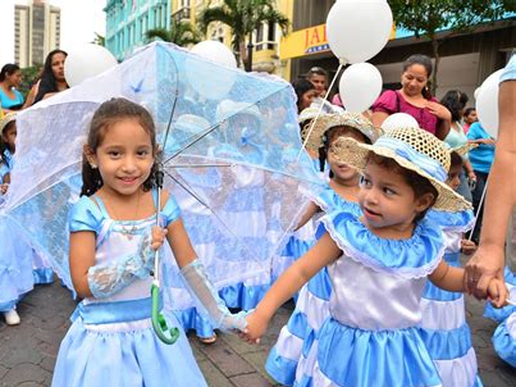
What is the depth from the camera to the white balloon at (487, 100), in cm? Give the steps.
Opposite edges: (499, 69), (493, 138)
Physical span across the line of sight ≈ 40.0 cm
Span in the image = √((499 − 493)² + (138 − 69)²) = 69 px
Focal length ≈ 520 px
Distance from the camera = focal length × physical span / span in the image = 520 × 40.0 / 69 = 301.4 cm
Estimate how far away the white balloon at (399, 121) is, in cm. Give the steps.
Opposite edges: (380, 127), (417, 121)
Physical span across the line of sight ≈ 23.9 cm
Span in the image = √((417 − 380)² + (127 − 121)²) = 37 px
Distance from the camera = focal length × physical span / span in the image = 520 × 23.9 / 37 = 335.9 cm
